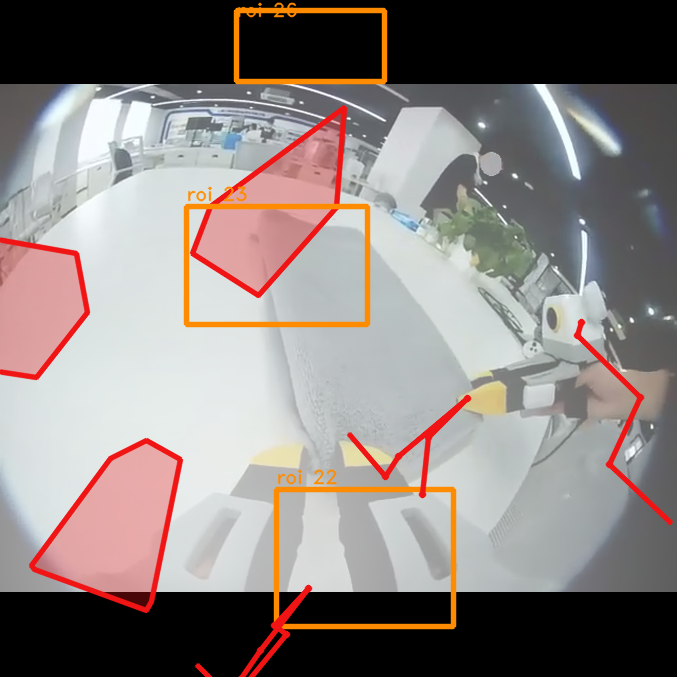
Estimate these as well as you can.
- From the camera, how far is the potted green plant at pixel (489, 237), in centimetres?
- About 53.7 centimetres.
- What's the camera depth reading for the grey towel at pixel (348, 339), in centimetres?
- About 16.9 centimetres.
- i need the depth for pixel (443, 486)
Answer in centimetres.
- About 13.0 centimetres.
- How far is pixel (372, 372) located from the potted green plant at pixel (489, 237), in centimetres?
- About 71.4 centimetres.
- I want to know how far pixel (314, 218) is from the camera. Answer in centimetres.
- About 41.6 centimetres.
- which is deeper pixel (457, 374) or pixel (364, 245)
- Pixel (364, 245).
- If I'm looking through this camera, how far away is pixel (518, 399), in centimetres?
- About 14.1 centimetres.
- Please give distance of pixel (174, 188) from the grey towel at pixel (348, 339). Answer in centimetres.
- About 57.7 centimetres.
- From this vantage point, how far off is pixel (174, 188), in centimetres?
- About 35.0 centimetres.
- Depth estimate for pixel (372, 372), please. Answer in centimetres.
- About 15.8 centimetres.
